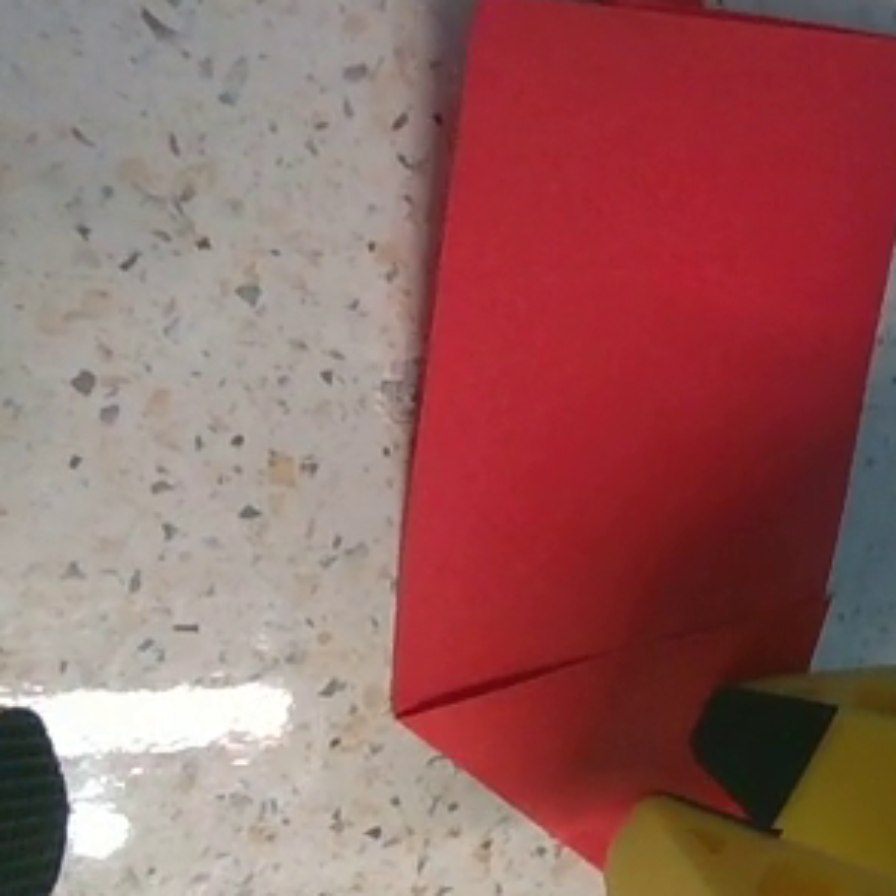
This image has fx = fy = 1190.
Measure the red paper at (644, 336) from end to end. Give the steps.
Real size ≈ 12.8 cm
Opposite edges: (547, 826), (709, 16)
Size in the image = √((709 - 547)² + (826 - 16)²) = 826 px
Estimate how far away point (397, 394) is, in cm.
15.1
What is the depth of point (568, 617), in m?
0.180
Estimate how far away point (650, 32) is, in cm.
15.7
